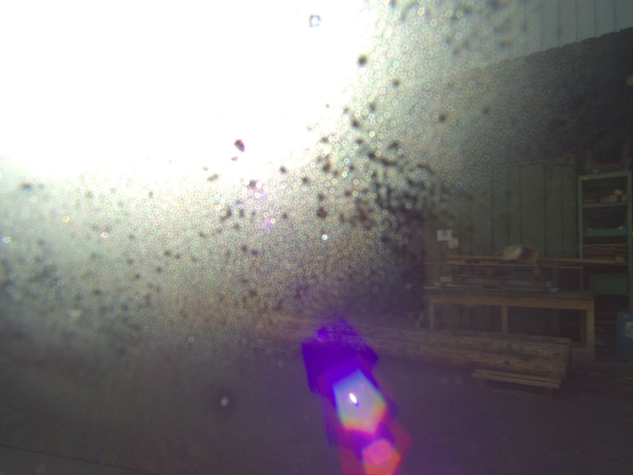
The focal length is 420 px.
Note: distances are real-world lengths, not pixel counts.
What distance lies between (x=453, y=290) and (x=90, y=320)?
805 centimetres

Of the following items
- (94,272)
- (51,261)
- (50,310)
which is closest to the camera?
(50,310)

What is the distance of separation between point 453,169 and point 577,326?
3378 mm

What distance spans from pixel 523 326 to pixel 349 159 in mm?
8915

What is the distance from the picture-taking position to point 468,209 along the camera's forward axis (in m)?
7.93

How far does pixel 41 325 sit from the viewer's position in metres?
8.75

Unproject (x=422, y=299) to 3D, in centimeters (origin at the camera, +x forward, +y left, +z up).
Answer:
(983, -242, -137)

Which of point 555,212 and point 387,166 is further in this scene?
point 387,166

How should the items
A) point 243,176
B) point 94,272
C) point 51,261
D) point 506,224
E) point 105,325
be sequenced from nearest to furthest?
1. point 506,224
2. point 105,325
3. point 51,261
4. point 94,272
5. point 243,176

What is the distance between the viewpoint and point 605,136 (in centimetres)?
1254

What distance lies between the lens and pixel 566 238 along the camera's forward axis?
7.08m

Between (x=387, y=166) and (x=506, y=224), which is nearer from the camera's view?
(x=506, y=224)

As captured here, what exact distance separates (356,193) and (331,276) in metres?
11.5

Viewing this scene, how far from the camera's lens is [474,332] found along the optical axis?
773 cm

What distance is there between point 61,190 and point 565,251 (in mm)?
24111

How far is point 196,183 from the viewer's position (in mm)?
20121

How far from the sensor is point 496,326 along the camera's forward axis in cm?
757

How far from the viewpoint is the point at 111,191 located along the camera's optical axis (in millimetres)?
22835

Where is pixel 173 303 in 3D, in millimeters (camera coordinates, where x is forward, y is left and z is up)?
(10847, 3779, -1670)

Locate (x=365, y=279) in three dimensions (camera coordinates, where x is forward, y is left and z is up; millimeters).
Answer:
(11117, -1271, -1062)

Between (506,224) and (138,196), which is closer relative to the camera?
(506,224)

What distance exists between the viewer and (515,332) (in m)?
7.39

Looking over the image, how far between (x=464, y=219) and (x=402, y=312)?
2716 mm
